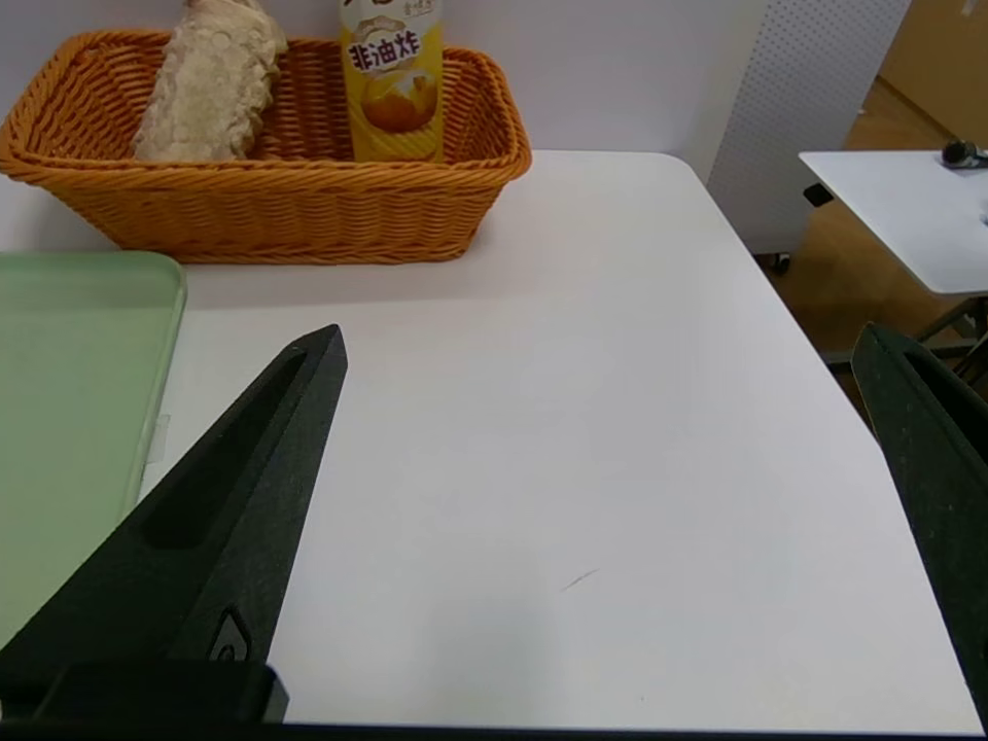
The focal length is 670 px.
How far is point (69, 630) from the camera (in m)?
0.07
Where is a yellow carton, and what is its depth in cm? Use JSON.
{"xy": [413, 140], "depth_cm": 44.0}
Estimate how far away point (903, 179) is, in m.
1.22
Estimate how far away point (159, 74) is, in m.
0.44
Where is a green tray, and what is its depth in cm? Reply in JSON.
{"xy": [37, 332], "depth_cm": 37.3}
